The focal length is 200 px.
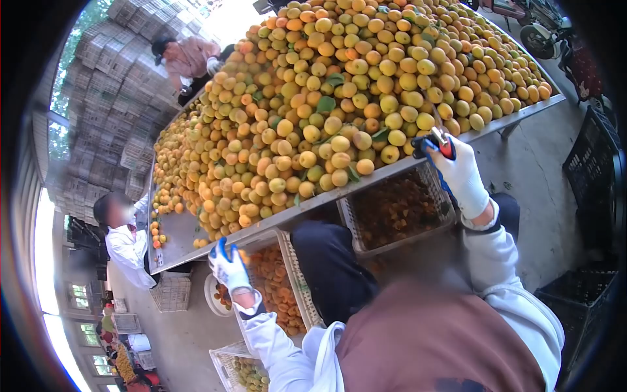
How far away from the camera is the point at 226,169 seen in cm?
60.6

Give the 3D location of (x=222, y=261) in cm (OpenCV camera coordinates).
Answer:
(-24.5, 14.9, 43.2)

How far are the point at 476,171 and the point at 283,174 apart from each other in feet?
1.495

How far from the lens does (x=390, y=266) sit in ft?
2.758

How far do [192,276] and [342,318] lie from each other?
1359 millimetres

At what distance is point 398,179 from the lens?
2.648ft

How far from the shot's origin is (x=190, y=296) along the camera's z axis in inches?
48.74

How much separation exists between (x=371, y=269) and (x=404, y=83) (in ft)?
2.388

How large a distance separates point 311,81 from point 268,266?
2.628ft

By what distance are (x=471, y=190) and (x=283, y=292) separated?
2.743 ft

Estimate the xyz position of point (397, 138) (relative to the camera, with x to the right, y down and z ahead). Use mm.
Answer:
(177, -147, 432)

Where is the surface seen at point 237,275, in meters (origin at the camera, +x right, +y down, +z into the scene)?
(-0.201, 0.176, 0.422)

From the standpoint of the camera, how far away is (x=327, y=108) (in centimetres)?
49.1

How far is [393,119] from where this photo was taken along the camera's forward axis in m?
0.422

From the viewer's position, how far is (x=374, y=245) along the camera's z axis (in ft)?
2.544

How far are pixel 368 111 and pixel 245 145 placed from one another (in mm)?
395

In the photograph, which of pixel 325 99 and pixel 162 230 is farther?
pixel 162 230

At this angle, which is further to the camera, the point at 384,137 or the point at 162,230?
the point at 162,230

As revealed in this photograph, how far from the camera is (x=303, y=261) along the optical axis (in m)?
0.447

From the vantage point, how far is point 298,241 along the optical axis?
1.460ft
